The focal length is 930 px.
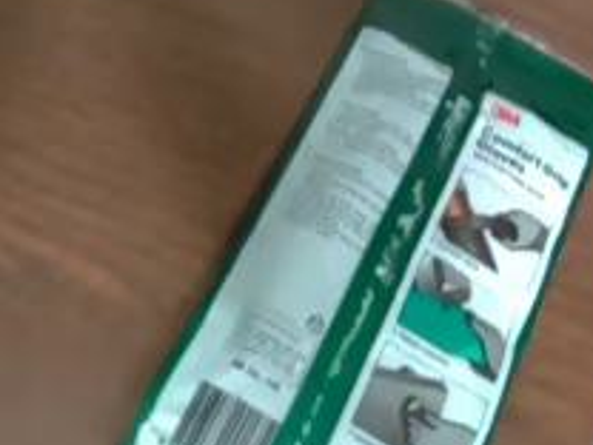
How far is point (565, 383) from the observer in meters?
0.44

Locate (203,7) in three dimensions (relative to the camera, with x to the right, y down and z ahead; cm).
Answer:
(-4.7, -10.9, 45.7)

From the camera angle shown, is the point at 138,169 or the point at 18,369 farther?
the point at 138,169

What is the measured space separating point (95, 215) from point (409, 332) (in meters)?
0.15

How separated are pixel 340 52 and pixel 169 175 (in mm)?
107

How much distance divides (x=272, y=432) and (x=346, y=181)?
0.12 meters

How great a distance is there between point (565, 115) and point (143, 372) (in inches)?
9.55

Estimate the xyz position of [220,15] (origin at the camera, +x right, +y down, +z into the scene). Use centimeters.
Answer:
(-3.9, -10.4, 45.8)

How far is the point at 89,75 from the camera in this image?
1.436 feet

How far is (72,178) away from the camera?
1.390 feet

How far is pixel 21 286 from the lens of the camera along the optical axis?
1.337ft

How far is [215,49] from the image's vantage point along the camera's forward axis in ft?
1.48

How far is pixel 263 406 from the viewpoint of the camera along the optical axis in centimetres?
38.3

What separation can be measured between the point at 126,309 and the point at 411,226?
0.436 feet

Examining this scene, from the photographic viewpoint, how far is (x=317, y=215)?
1.368 feet

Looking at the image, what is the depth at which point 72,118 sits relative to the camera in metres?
0.43

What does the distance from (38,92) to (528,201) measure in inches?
9.39

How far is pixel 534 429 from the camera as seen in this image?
0.43 m

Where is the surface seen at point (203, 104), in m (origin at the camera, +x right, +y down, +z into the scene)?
(-0.046, -0.058, 0.444)
